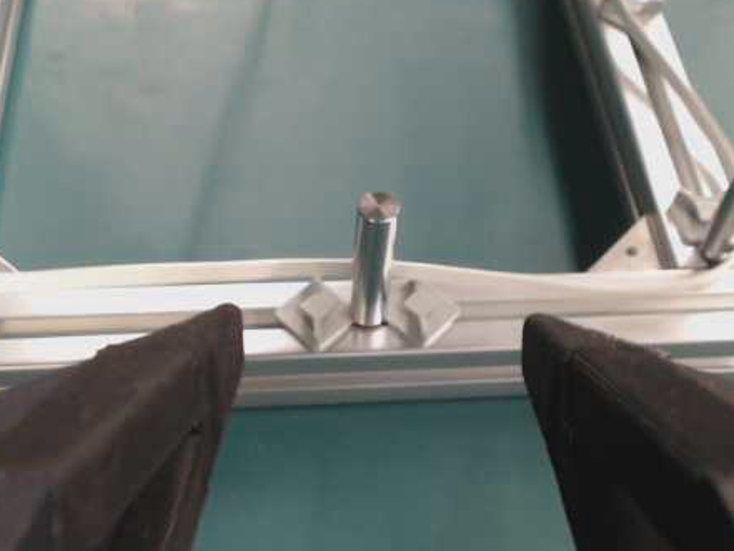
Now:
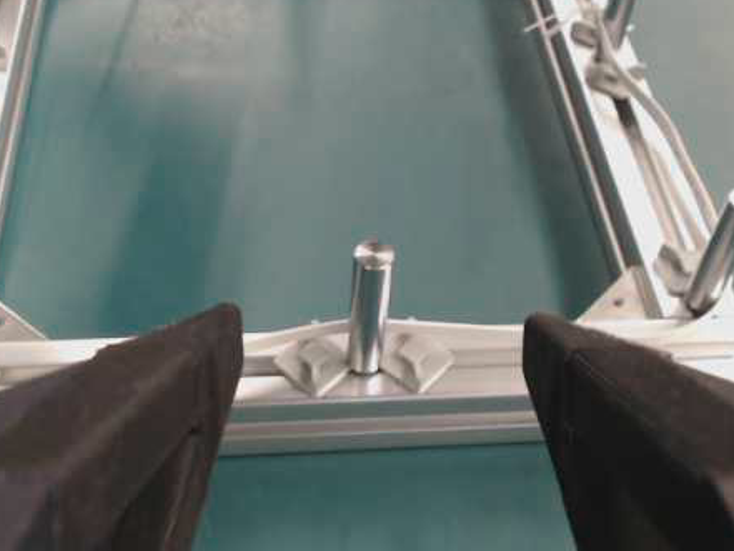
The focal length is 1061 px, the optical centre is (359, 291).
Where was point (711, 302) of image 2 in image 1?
[727, 251]
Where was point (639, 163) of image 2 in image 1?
[655, 104]
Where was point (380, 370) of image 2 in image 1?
[384, 323]
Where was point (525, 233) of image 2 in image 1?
[534, 176]
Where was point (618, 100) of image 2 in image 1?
[632, 37]
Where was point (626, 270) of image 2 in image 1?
[640, 218]
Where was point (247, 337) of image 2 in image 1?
[246, 287]
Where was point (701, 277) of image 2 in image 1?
[718, 226]
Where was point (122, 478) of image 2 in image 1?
on the gripper
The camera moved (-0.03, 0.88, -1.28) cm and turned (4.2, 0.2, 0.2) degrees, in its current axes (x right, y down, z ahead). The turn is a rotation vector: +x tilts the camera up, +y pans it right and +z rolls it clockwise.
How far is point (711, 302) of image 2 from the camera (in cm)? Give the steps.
Same point in image 1: (727, 251)
Lens distortion: small
Without the rotation = (727, 251) rotated by (-4.2, -0.2, -0.2) degrees = (723, 328)
Shift in y = 328 - 302 = 26 px
Pixels from centre = 328 - 291 = 37 px
Depth = (focal length · move down - pixels from centre · move ahead) / shift = (1061 · 0.88 - 37 · (-1.28)) / 26 = (933.68 - (-47.36)) / 26 = 981.04 / 26 = 37.7 cm
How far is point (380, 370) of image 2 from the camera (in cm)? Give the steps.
Same point in image 1: (384, 323)
Lens distortion: small
Without the rotation = (384, 323) rotated by (-4.2, -0.2, -0.2) degrees = (381, 401)
Shift in y = 401 - 370 = 31 px
Pixels from centre = 401 - 291 = 110 px
Depth = (focal length · move down - pixels from centre · move ahead) / shift = (1061 · 0.88 - 110 · (-1.28)) / 31 = (933.68 - (-140.8)) / 31 = 1074.48 / 31 = 34.7 cm
